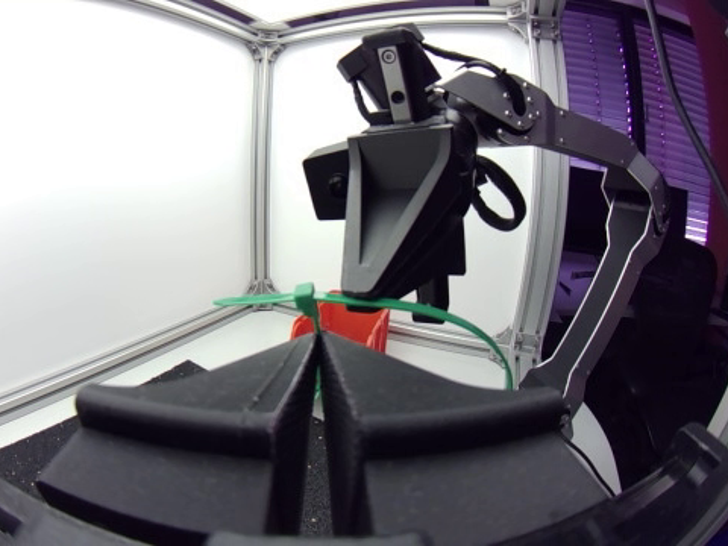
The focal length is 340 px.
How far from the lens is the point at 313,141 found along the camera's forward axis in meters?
0.827

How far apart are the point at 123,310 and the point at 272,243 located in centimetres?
46.6

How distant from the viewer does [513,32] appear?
1.890 ft

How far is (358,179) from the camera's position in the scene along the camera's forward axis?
0.458ft

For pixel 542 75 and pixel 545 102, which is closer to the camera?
pixel 545 102

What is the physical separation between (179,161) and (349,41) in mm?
511

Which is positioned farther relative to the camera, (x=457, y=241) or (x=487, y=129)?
(x=487, y=129)

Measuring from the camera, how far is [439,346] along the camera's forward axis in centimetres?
79.2

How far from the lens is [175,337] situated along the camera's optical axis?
68.1 cm

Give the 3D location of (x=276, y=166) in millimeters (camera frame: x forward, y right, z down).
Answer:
(883, -234, -291)

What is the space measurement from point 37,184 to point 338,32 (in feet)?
2.479

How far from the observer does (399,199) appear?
0.457 feet

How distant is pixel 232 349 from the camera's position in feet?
2.340

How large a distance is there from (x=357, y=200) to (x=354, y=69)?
130 millimetres

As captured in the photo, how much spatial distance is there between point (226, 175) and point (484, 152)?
0.629m

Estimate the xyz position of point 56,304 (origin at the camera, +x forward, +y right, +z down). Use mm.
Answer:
(434, -544, 70)

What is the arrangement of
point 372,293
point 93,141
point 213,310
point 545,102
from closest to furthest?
point 372,293, point 545,102, point 93,141, point 213,310

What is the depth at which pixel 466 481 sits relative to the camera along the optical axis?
35 millimetres

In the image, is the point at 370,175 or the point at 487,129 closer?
the point at 370,175

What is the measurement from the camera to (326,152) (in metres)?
0.195

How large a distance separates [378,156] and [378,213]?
0.102 feet

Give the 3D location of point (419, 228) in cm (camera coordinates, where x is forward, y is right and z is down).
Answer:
(12.0, 2.0, -1.6)

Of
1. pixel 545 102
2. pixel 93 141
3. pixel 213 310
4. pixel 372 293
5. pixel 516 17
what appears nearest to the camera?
pixel 372 293
